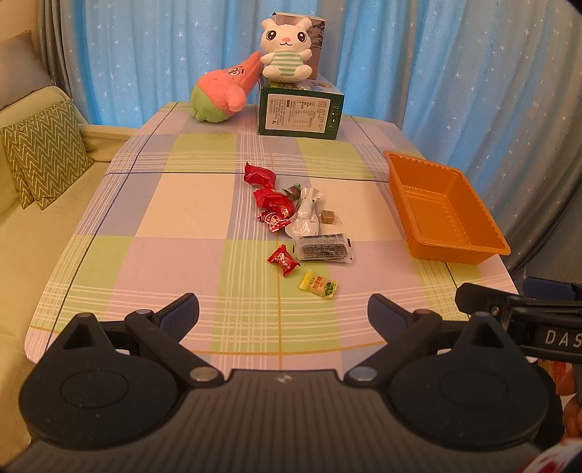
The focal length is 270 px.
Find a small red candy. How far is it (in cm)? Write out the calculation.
Position in the image: (284, 259)
Edge pixels: (274, 251), (291, 271)
Size in pixels = √((291 - 274)² + (271 - 251)²) = 26 px
Physical size ≈ 3.7 cm
Depth = focal length · physical size / size in pixels = 270 · 3.7 / 26 = 38.4 cm
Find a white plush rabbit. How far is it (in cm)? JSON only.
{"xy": [286, 50], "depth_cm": 54.0}
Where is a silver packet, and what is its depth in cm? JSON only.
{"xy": [307, 213], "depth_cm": 42.7}
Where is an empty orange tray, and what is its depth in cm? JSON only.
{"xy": [447, 215], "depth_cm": 51.0}
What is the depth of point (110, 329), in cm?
8.1
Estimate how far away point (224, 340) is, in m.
0.287
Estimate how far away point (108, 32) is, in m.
0.786
